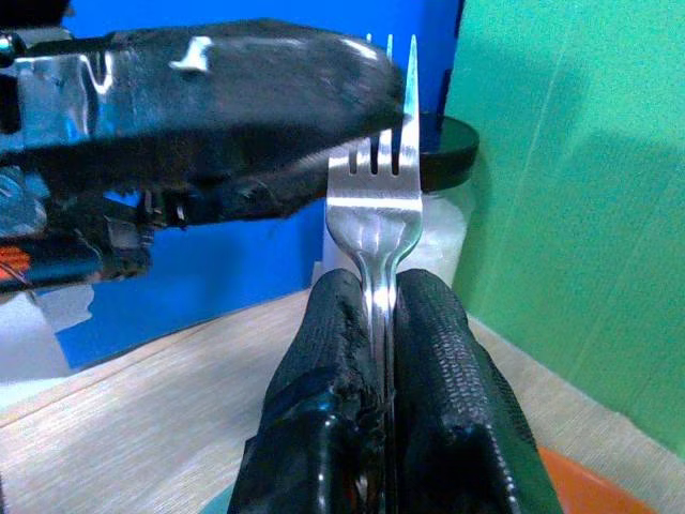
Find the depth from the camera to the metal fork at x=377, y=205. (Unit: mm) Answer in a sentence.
In this image, the depth of the metal fork at x=377, y=205 is roughly 116 millimeters.
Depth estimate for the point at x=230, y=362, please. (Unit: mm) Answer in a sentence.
The camera sees the point at x=230, y=362 at a depth of 322 millimeters.
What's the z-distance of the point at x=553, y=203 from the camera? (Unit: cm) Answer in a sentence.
The point at x=553, y=203 is at a depth of 26.7 centimeters.
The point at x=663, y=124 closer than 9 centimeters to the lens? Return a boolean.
false
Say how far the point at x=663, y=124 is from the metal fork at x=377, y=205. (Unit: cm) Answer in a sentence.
The vector from the point at x=663, y=124 to the metal fork at x=377, y=205 has a length of 18.3 centimeters.
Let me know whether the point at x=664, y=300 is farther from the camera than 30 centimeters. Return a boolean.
false
